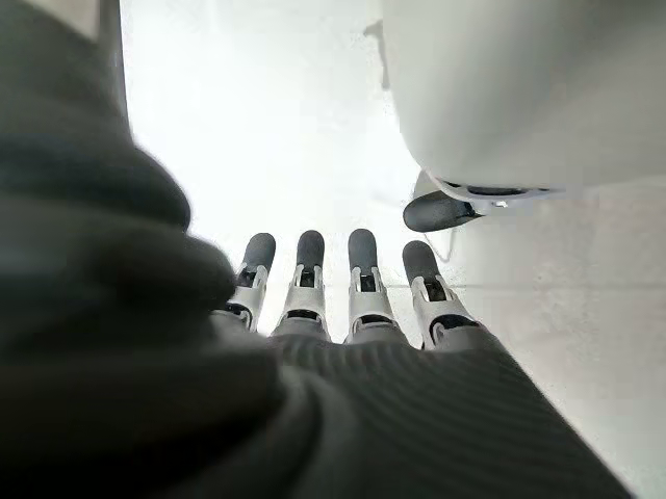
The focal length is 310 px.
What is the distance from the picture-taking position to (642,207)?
434 mm

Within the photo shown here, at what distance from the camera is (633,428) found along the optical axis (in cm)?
41.6

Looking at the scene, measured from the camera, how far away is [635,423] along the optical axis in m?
0.417

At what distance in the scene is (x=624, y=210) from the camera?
1.445ft

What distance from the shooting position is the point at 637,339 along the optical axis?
0.425 meters

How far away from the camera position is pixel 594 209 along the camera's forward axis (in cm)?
45.1

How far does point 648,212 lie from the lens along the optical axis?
431mm

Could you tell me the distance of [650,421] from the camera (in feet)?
1.347

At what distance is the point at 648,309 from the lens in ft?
1.390
